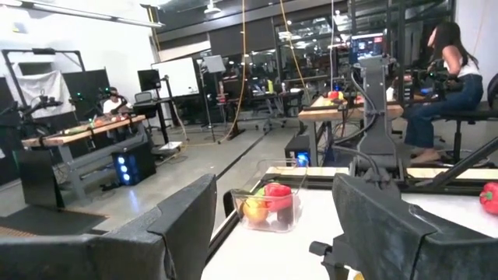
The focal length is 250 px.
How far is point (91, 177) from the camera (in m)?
3.20
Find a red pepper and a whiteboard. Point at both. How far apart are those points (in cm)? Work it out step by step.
Red pepper: pixel (277, 190), depth ≈ 68.1 cm
Whiteboard: pixel (179, 69), depth ≈ 463.8 cm
Gap across the image ≈ 203.6 cm
Depth gap = 463.8 − 68.1 = 395.7 cm
Distance = √(gap across the image² + depth gap²) = √(203.6² + 395.7²) = 445.0 cm
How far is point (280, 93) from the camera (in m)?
4.13
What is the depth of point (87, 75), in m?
4.10
